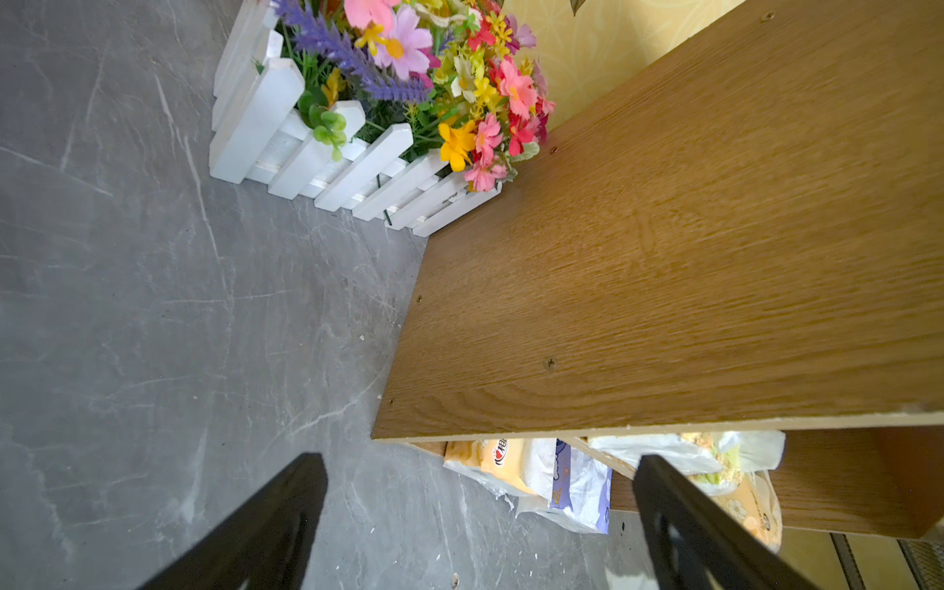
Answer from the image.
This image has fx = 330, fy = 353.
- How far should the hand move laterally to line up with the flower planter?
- Left by 135 mm
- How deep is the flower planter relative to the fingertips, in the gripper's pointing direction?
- About 164 mm
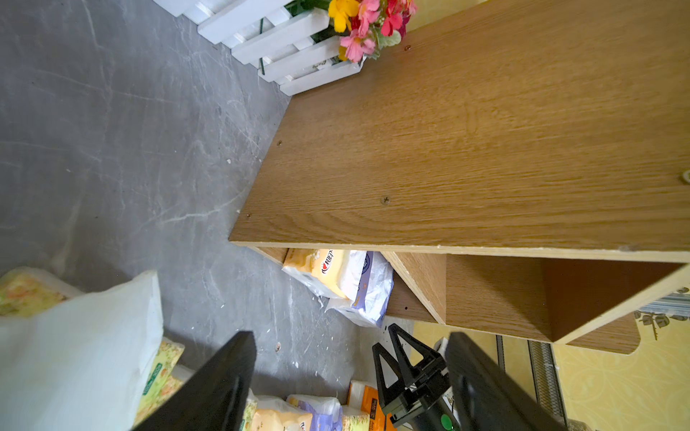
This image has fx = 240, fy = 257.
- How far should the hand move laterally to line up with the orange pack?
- Right by 29 mm
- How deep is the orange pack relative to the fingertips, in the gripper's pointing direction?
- About 181 mm
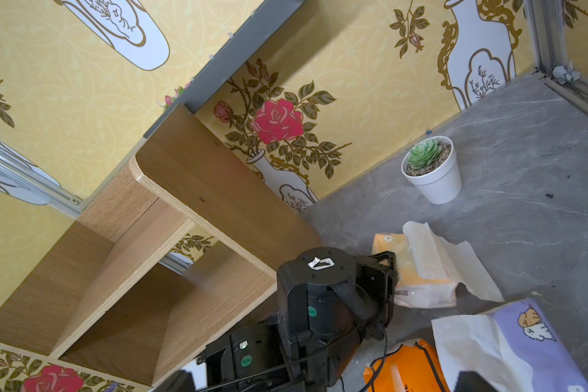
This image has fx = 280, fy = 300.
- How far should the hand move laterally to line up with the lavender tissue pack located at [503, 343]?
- Right by 190 mm
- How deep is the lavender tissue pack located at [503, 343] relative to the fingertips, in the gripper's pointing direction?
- About 147 mm
